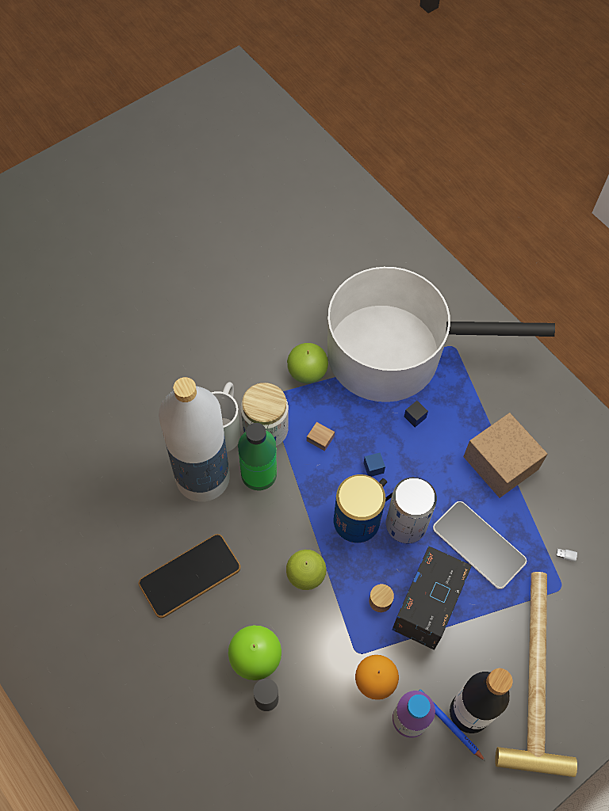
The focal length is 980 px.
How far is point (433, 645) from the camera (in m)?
1.454
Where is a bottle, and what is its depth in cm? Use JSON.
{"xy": [481, 700], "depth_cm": 127.6}
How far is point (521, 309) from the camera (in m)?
2.511
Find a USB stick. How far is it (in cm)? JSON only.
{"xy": [567, 554], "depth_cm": 153.3}
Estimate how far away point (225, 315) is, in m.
1.734
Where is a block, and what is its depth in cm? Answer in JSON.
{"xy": [320, 436], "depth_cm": 160.7}
